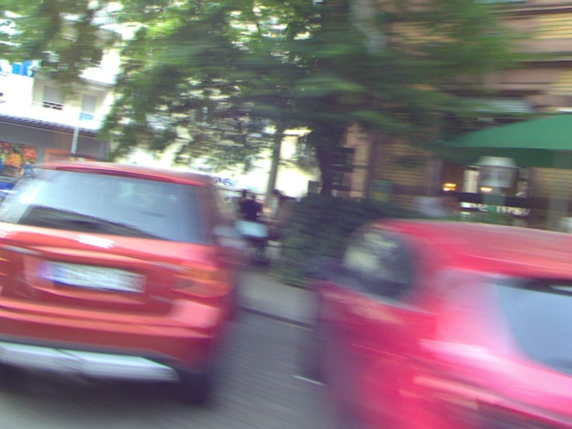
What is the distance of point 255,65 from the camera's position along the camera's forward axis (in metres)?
6.30

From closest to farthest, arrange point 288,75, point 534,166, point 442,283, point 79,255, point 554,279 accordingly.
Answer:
point 554,279 → point 442,283 → point 79,255 → point 288,75 → point 534,166

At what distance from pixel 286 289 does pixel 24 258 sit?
17.2 feet

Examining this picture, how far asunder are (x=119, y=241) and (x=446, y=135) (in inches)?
256

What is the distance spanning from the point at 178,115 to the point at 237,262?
4314 millimetres

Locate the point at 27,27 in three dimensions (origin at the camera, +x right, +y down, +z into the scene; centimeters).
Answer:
(-328, -228, 718)

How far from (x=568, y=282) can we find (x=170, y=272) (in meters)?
2.26

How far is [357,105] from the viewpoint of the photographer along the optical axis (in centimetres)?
745

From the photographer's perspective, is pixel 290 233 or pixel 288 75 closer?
pixel 288 75

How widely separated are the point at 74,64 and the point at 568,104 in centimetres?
866

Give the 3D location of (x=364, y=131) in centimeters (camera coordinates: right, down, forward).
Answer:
(92, -95, 684)

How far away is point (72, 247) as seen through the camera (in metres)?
3.47

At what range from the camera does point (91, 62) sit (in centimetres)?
903

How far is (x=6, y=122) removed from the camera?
2777 centimetres

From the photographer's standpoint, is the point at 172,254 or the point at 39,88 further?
the point at 39,88

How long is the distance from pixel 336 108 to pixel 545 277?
596 cm

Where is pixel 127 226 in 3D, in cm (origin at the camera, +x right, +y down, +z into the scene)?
(-105, 7, 379)

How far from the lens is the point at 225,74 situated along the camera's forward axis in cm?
705

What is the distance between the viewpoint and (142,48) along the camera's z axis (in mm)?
6495

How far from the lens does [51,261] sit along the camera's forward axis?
344cm

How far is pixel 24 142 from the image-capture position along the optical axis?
29.8 metres

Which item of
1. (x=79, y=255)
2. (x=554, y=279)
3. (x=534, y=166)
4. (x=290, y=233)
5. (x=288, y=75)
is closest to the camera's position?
(x=554, y=279)
